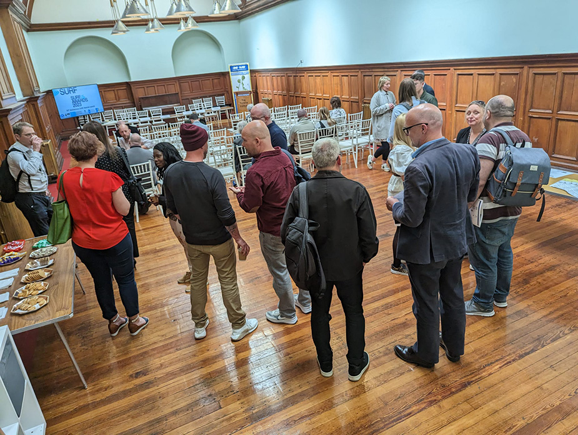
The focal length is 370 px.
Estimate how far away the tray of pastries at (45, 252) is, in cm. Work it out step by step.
Edges: (29, 255), (57, 249)
Actual span ≈ 23.6 cm
Span in the image = √((57 - 29)² + (255 - 249)²) = 29 px
Distance from the camera = focal length · actual span / span in the image = 370 · 23.6 / 29 = 301.1 cm
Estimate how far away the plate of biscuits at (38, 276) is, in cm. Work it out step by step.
Edges: (21, 278), (52, 272)
Actual span ≈ 23.0 cm
Span in the image = √((52 - 21)² + (278 - 272)²) = 32 px
Distance from the camera = focal length · actual span / span in the image = 370 · 23.0 / 32 = 265.9 cm
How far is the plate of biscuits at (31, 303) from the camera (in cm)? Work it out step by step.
Edges: (11, 310), (48, 299)
Actual span ≈ 24.3 cm
Span in the image = √((48 - 11)² + (310 - 299)²) = 39 px
Distance from the camera = focal length · actual span / span in the image = 370 · 24.3 / 39 = 230.5 cm
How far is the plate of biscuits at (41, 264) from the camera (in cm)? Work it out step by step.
Edges: (25, 267), (54, 260)
Actual span ≈ 22.9 cm
Span in the image = √((54 - 25)² + (267 - 260)²) = 30 px
Distance from the camera = focal length · actual span / span in the image = 370 · 22.9 / 30 = 282.4 cm
